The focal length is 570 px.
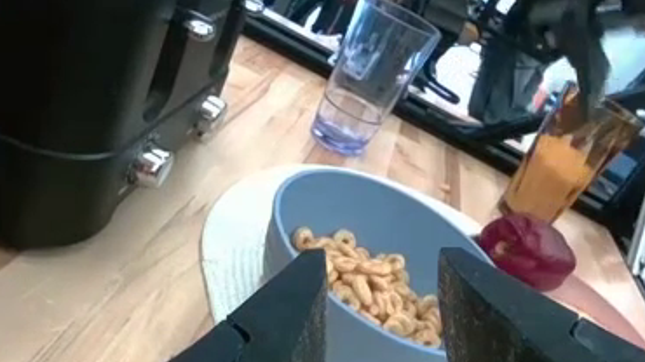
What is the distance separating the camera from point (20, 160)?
0.27m

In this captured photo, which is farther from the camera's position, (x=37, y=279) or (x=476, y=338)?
(x=37, y=279)

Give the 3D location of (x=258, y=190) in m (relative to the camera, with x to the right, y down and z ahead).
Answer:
(-0.050, 0.008, 0.452)

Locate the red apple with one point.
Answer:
[527,251]

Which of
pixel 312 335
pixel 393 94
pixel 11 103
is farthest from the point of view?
pixel 393 94

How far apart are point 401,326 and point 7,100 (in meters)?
0.23

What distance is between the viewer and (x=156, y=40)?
27.8 cm

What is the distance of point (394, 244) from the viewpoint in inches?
15.21

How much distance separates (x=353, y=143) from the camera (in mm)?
577

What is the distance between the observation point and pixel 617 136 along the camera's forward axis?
57.1 cm

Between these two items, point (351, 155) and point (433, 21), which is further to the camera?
point (433, 21)

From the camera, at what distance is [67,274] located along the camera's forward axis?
298 mm

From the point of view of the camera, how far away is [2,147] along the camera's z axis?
266mm

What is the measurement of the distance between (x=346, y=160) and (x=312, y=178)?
0.22 metres

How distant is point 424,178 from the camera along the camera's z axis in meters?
0.63

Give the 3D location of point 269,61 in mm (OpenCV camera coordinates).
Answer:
(-67, -152, 720)

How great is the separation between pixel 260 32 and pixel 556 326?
29.01 inches

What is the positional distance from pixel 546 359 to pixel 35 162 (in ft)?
0.87
